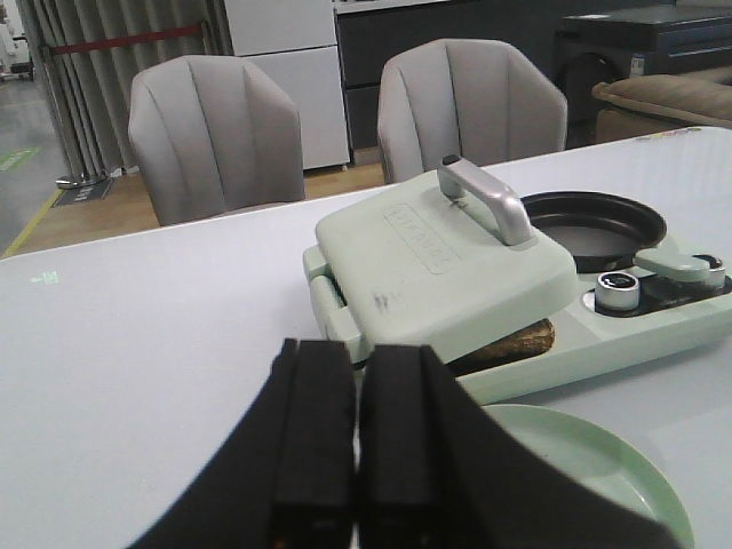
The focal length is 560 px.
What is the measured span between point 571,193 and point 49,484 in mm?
578

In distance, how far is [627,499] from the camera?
1.201 ft

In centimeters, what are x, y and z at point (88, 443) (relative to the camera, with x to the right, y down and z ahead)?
(-23.1, 16.1, 47.0)

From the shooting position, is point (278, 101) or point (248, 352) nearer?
point (248, 352)

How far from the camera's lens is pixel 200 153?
1.685 metres

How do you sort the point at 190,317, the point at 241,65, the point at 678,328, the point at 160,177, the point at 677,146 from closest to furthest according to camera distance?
1. the point at 678,328
2. the point at 190,317
3. the point at 677,146
4. the point at 160,177
5. the point at 241,65

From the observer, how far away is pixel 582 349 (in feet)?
1.405

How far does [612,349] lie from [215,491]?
42.6 centimetres

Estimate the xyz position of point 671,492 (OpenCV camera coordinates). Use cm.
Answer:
(18.7, 14.9, 34.7)

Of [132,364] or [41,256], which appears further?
[41,256]

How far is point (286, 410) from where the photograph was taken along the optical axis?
89mm

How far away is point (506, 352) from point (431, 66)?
1.141 meters

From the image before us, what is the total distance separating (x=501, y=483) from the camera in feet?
0.227

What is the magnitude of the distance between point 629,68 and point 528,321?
6.258 ft

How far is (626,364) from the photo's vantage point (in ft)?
1.487

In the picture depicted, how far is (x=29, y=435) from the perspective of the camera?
48.6cm

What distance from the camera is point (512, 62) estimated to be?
55.52 inches

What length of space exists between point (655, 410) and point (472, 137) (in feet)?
3.616

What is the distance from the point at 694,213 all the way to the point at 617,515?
31.48 inches

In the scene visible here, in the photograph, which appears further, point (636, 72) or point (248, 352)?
point (636, 72)

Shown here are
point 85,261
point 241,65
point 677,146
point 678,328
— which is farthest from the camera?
point 241,65

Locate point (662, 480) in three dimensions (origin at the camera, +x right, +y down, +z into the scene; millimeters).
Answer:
(186, 146, 356)

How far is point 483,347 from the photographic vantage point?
413 millimetres
